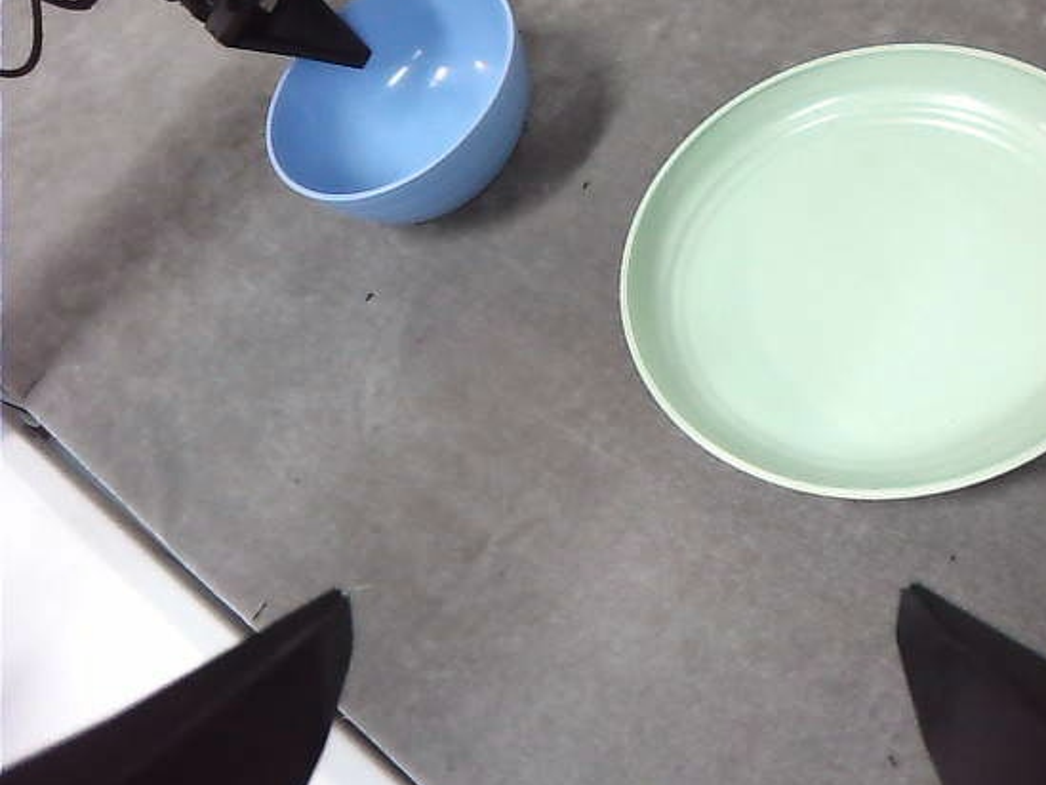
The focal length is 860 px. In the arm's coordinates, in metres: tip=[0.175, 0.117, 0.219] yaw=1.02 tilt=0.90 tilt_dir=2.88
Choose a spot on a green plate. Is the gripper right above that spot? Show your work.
Green plate: at (896, 267)
Where the gripper would land: (820, 757)
Error right in the image ≈ 0.048 m
Error up in the image ≈ 0.181 m
Image right, in the arm's axes = (cos(yaw), sin(yaw)) = (cos(1.02), sin(1.02)) = (0.523, 0.852)
Image up, in the arm's axes = (-sin(yaw), cos(yaw)) = (-0.852, 0.523)
Move = error right * image right + error up * image up = 0.048 * (0.523, 0.852) + 0.181 * (-0.852, 0.523) = (-0.129, 0.136) m
New position = tip + move = (0.175, 0.117) + (-0.129, 0.136) = (0.046, 0.253) m
Distance to move = sqrt((-0.129)^2 + 0.136^2) = 0.187 m
Lined up (within 0.02 m)? 0.187 >= 0.02, so no
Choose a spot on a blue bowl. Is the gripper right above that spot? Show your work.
Blue bowl: at (395, 140)
Where the gripper would land: (820, 757)
Error right in the image ≈ -0.190 m
Error up in the image ≈ 0.303 m
Image right, in the arm's axes = (cos(yaw), sin(yaw)) = (cos(1.02), sin(1.02)) = (0.523, 0.852)
Image up, in the arm's axes = (-sin(yaw), cos(yaw)) = (-0.852, 0.523)
Move = error right * image right + error up * image up = -0.190 * (0.523, 0.852) + 0.303 * (-0.852, 0.523) = (-0.358, -0.003) m
New position = tip + move = (0.175, 0.117) + (-0.358, -0.003) = (-0.183, 0.114) m
Distance to move = sqrt((-0.358)^2 + (-0.003)^2) = 0.358 m
Lined up (within 0.02 m)? 0.358 >= 0.02, so no
